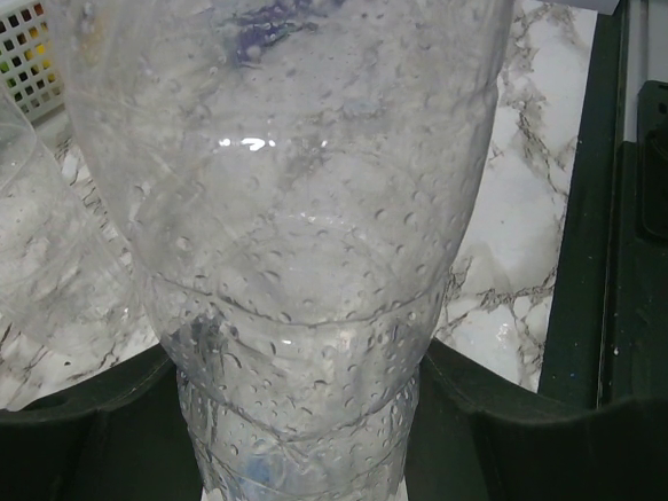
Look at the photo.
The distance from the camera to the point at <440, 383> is 86 mm.
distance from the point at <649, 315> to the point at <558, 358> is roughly 70 mm
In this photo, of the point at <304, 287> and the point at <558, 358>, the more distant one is the point at <558, 358>.
